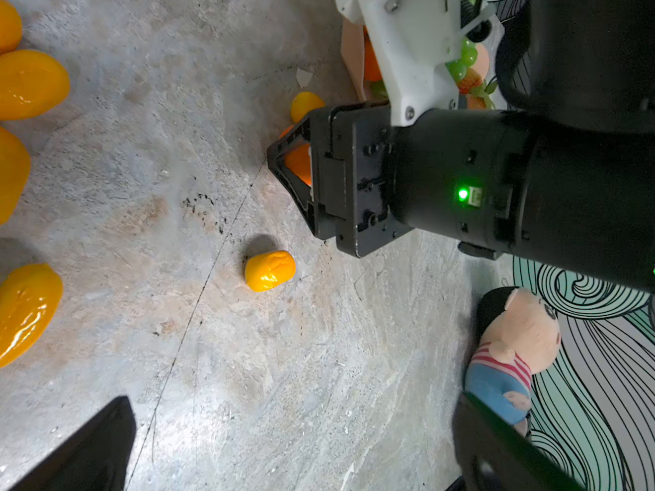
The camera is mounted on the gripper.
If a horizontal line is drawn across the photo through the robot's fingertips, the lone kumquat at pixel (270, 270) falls above it.
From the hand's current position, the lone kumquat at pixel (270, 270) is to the left.
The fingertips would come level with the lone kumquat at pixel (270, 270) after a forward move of 11.8 centimeters.
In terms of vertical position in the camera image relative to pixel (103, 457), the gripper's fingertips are further up.
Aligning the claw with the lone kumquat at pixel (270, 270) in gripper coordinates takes 1.4 centimeters left and 3.7 centimeters down.
